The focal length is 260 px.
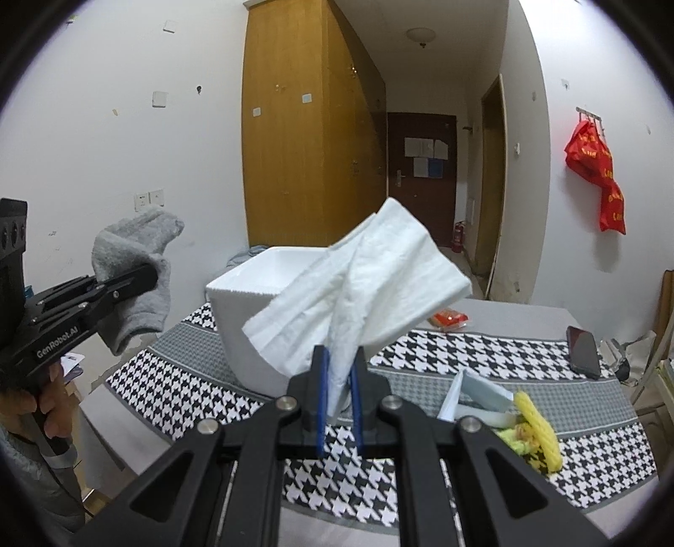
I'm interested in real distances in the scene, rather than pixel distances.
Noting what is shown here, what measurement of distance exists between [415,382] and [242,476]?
344mm

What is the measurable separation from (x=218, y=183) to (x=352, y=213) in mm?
1123

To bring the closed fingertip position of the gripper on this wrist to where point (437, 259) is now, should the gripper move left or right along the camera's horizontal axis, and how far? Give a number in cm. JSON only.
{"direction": "right", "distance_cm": 5.0}

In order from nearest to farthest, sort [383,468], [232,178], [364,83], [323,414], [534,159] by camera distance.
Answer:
[323,414]
[383,468]
[534,159]
[232,178]
[364,83]

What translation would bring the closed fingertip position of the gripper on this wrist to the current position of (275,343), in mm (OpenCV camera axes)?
(-34, -5, 5)

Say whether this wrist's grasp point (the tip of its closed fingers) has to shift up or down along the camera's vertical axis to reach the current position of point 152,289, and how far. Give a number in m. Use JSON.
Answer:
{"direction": "up", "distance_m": 0.034}

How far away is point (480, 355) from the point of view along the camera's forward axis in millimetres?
385

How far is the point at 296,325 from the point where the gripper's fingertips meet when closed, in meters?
0.028

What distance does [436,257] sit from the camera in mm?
125

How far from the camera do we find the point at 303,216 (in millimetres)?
1552

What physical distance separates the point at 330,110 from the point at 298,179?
1.629 feet

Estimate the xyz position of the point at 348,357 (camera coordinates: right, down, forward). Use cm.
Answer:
(0.5, 3.0, 10.7)

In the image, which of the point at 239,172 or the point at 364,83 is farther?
the point at 364,83

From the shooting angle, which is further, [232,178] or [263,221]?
[263,221]

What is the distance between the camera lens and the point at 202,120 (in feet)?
3.603

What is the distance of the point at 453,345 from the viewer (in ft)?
1.371

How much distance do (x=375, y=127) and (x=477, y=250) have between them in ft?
6.088

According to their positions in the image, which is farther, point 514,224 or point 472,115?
point 472,115

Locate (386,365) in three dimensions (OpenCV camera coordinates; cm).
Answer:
(7.6, 12.4, 38.6)

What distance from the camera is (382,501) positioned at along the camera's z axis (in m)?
0.186

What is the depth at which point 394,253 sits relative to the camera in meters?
0.127

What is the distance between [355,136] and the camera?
1901 mm

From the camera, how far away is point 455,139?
3.040 metres

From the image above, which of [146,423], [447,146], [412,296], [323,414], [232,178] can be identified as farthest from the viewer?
[447,146]

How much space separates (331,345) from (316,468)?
0.677 ft

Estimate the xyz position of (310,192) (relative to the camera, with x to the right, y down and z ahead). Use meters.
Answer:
(-0.164, -0.564, 1.477)

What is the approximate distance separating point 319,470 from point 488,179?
2.910 meters
